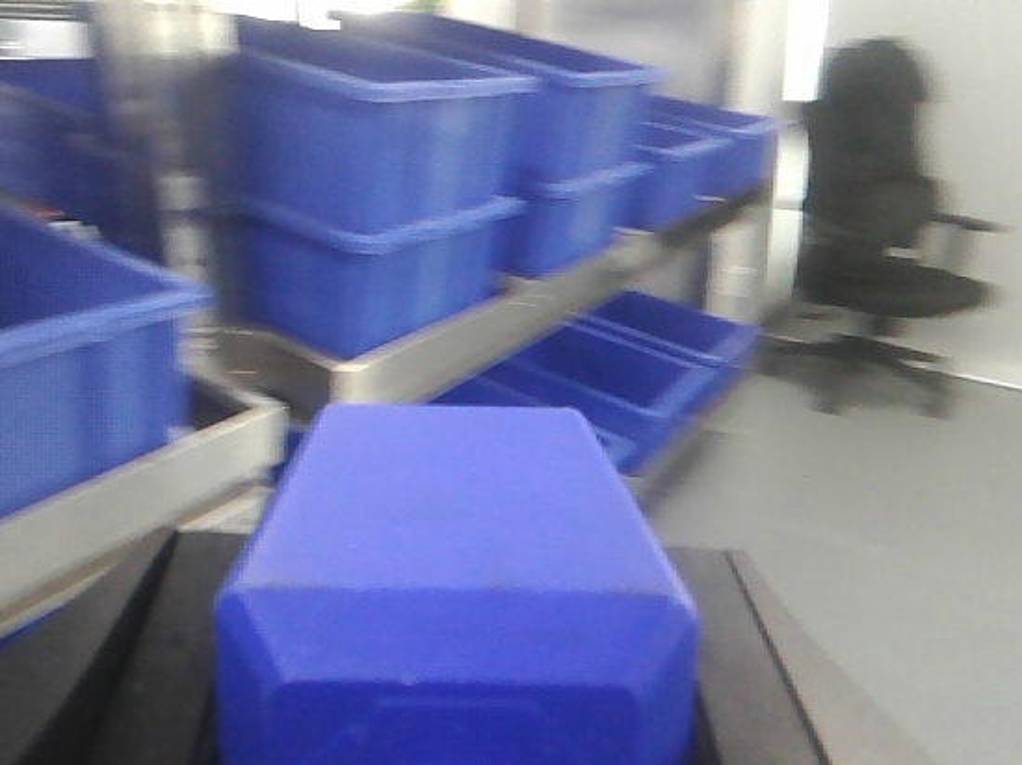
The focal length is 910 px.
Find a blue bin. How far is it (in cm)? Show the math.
Location: (456, 622)
Edge pixels: (218, 648), (695, 648)
Size in the image = 695 - 218 = 477 px
True size ~ 4.2 cm
Depth = focal length * true size / size in the image = 910 * 4.2 / 477 = 8.0 cm
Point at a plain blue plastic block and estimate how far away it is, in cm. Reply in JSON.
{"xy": [340, 292], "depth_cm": 102.8}
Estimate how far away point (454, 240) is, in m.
1.144
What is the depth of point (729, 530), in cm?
221.4
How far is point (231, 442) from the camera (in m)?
0.882
